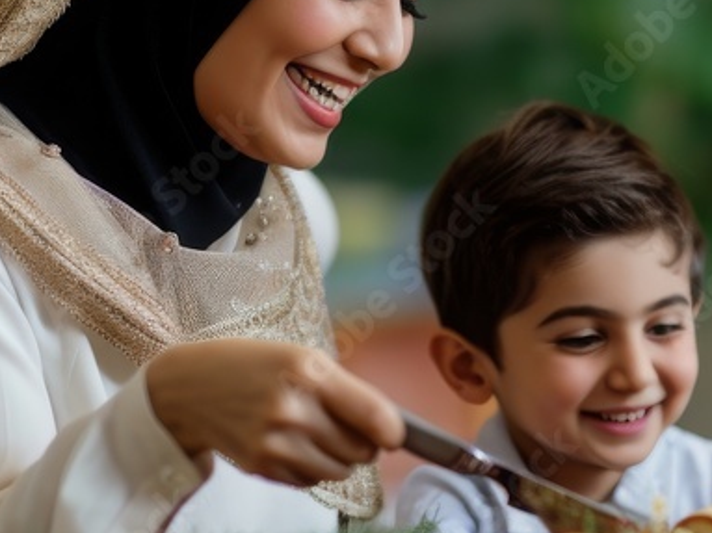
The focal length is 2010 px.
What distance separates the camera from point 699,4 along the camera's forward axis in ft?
15.8

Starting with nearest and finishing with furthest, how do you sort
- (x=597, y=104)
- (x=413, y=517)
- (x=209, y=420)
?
(x=209, y=420), (x=413, y=517), (x=597, y=104)

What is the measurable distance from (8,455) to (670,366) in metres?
0.72

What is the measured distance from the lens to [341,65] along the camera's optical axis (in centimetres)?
227

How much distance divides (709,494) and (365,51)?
0.69 meters

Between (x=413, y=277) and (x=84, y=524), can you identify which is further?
(x=413, y=277)

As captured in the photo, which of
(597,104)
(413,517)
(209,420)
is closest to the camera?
(209,420)

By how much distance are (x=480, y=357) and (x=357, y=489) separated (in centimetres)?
21

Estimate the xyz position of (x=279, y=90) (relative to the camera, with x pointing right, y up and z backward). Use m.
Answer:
(-0.08, 0.20, -2.25)

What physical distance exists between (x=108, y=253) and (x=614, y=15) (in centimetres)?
286

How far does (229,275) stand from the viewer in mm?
2254

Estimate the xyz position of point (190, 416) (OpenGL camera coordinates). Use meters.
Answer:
(-0.13, -0.12, -1.67)

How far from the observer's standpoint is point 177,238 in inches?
88.1

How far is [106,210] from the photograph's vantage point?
7.19ft

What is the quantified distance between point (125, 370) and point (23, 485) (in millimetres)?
400

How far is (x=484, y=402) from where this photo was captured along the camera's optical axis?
93.8 inches

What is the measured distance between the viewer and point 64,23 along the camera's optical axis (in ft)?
7.46

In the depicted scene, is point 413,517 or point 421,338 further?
point 421,338

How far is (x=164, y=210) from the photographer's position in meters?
2.26

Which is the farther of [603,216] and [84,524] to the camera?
[603,216]

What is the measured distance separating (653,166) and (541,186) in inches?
5.7

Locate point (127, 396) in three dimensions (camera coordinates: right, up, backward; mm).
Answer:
(-191, -109, -1710)

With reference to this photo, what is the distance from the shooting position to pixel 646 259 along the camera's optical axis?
2.21 m
